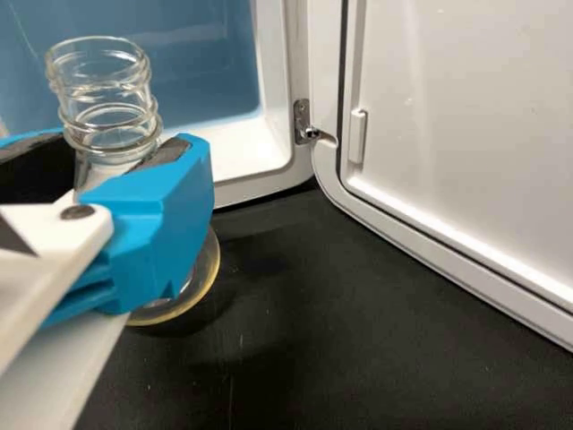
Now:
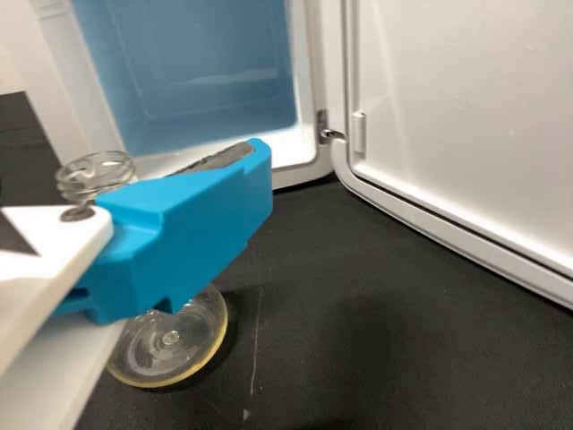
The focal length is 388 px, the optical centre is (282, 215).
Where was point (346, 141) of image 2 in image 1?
[336, 146]
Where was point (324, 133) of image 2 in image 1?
[304, 132]
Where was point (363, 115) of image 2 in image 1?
[363, 113]
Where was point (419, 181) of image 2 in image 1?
[445, 212]
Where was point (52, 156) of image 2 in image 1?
out of view
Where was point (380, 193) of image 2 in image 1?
[381, 216]
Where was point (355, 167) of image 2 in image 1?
[349, 180]
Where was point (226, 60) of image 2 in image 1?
[160, 15]
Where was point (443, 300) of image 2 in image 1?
[489, 390]
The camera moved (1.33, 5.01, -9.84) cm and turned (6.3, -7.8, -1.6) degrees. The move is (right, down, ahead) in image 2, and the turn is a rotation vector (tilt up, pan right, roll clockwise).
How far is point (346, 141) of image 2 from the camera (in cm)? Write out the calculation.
Same point in image 1: (336, 146)
Lens distortion: small
Without the rotation = (336, 146) rotated by (-6.3, 7.8, 1.6) degrees = (392, 190)
Parallax in y = 190 - 141 = 49 px
Pixels from centre = 190 - 215 = -25 px
Depth = (focal length * move down - pixels from centre * move ahead) / parallax = (388 * 5.01 - (-25) * (-9.84)) / 49 = (1943.88 - 246) / 49 = 1697.88 / 49 = 34.7 cm
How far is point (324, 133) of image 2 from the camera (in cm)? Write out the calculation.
Same point in image 1: (304, 132)
Lens distortion: small
Without the rotation = (304, 132) rotated by (-6.3, 7.8, 1.6) degrees = (359, 176)
Parallax in y = 176 - 133 = 43 px
Pixels from centre = 176 - 215 = -39 px
Depth = (focal length * move down - pixels from centre * move ahead) / parallax = (388 * 5.01 - (-39) * (-9.84)) / 43 = (1943.88 - 383.76) / 43 = 1560.12 / 43 = 36.3 cm
